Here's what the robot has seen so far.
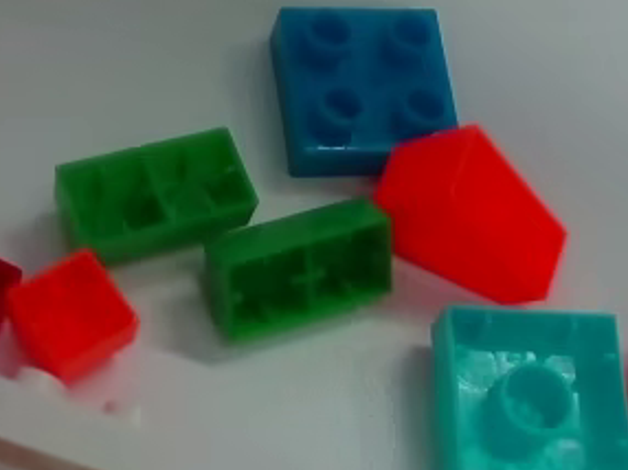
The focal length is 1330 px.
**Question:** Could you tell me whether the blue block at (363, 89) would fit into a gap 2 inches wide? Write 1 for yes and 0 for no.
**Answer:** 1

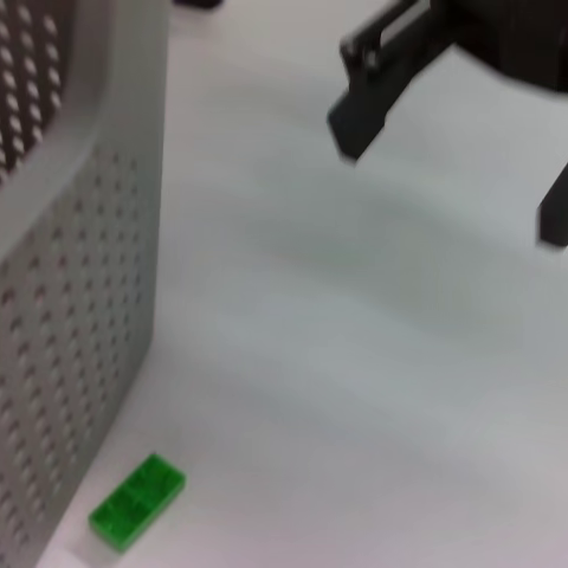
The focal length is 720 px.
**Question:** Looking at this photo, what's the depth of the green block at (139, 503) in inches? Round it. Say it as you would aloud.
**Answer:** Ten inches

